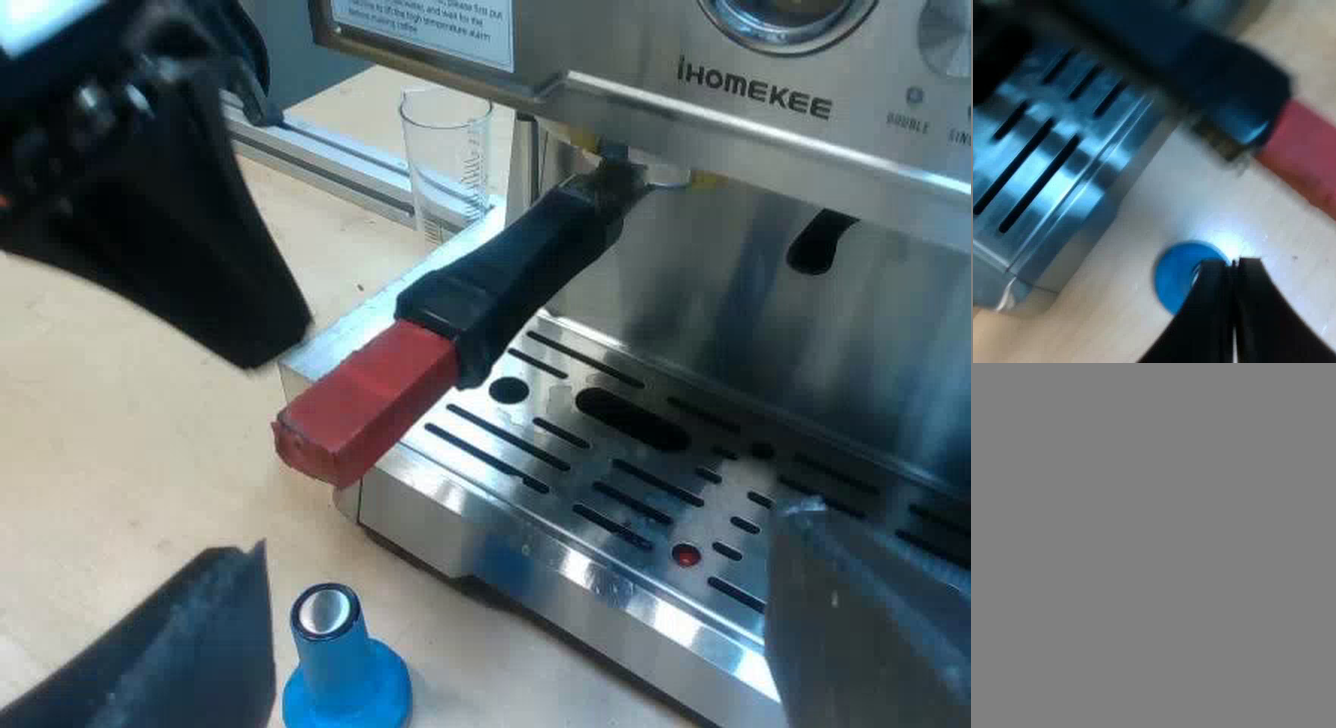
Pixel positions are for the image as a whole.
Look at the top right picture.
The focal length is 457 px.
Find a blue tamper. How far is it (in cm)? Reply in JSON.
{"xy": [1174, 276], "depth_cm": 27.9}
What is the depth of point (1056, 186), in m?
0.238
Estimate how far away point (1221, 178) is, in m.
0.316
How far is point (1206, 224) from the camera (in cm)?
30.8
